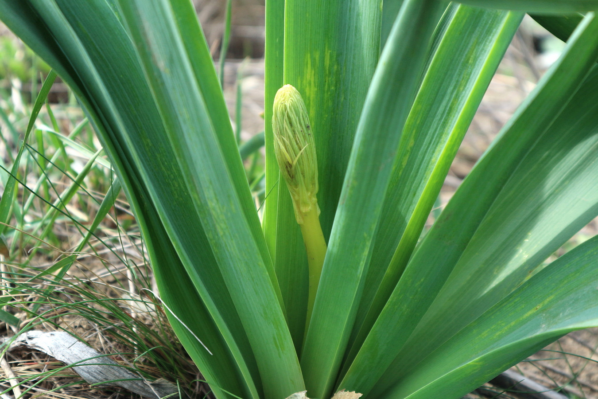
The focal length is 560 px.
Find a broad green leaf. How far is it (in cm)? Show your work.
Pixel: (432, 142)
Endpoints: (348, 364), (485, 10)
Size in pixels = √((485 - 348)² + (364 - 10)²) = 380 px
Real size ≈ 21.4 cm
Depth = focal length · real size / size in pixels = 560 · 21.4 / 380 = 31.5 cm
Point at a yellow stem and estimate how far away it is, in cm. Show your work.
Pixel: (313, 254)
Endpoints: (306, 332), (314, 205)
Size in pixels = √((314 - 306)² + (332 - 205)²) = 127 px
Real size ≈ 7.2 cm
Depth = focal length · real size / size in pixels = 560 · 7.2 / 127 = 31.7 cm
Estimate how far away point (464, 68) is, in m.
0.308
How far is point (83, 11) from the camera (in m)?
0.263
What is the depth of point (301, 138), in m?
0.284
